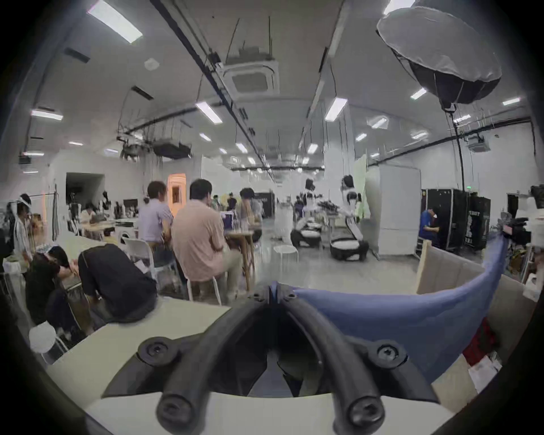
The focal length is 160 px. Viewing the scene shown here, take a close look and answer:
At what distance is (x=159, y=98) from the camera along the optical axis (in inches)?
146.83

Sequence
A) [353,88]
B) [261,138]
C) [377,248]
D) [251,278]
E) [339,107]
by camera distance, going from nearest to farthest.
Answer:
[251,278]
[377,248]
[339,107]
[353,88]
[261,138]

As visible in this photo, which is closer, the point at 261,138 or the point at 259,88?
the point at 259,88

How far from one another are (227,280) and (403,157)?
873.1 centimetres

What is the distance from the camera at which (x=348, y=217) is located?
270.2cm

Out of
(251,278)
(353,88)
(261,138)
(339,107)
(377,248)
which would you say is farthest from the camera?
(261,138)

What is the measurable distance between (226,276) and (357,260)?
229.9 cm

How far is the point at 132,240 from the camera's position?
41.68 inches

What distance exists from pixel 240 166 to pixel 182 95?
434.4 cm

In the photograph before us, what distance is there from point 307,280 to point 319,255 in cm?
107.2

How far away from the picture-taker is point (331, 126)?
16.945 feet

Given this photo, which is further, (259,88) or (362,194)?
(362,194)

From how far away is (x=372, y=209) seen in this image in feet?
9.72

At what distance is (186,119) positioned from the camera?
5.35 m

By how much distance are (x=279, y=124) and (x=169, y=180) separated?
557.3 cm

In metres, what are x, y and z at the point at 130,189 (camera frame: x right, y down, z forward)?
(-5.846, -1.166, 4.914)

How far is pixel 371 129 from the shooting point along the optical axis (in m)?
5.47

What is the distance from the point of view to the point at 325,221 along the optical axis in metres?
3.83

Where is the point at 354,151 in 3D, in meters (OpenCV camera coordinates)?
(3.361, -2.711, 5.678)

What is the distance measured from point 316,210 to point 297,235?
0.70 metres

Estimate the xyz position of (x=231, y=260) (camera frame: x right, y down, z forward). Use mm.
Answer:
(-404, 426, 1531)

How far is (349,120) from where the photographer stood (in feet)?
16.18

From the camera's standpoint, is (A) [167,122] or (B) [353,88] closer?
(B) [353,88]
